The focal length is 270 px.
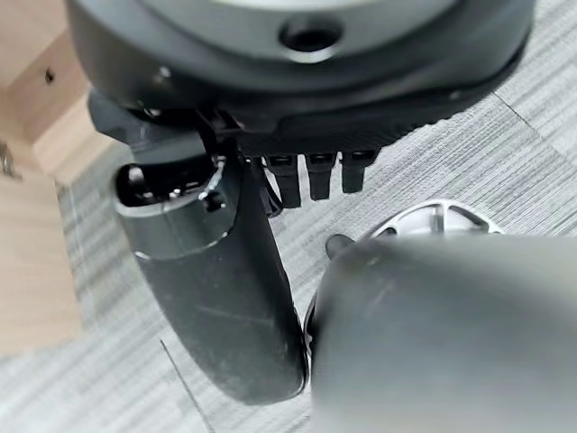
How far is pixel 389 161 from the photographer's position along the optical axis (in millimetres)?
608

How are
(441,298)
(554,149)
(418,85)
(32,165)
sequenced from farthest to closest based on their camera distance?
1. (32,165)
2. (554,149)
3. (441,298)
4. (418,85)

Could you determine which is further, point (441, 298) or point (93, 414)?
point (93, 414)

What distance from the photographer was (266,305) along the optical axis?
0.264 ft

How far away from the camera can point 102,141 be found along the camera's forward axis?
729mm

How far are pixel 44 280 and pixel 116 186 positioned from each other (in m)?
0.796

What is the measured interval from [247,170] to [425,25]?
0.150ft

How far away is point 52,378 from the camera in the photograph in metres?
0.712

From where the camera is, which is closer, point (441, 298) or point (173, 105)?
point (173, 105)

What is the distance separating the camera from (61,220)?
74.2cm

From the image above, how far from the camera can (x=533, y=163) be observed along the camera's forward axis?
550 mm

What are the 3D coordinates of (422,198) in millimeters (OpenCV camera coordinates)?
(286, -55, 584)

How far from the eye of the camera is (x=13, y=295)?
1.876ft

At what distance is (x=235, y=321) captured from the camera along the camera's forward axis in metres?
0.080

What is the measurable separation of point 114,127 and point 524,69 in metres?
0.809

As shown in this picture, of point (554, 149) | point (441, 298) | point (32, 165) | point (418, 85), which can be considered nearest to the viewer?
point (418, 85)

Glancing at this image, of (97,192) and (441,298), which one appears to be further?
(97,192)

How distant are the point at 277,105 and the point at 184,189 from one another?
0.030 m

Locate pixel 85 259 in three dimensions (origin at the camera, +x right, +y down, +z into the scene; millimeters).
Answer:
(-545, 94, 738)

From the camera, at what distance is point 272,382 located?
0.094m

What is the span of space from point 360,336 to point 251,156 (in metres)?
0.064

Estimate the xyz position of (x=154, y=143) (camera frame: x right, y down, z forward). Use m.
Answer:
(-0.030, -0.018, 0.062)

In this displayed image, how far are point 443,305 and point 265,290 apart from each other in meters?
0.050
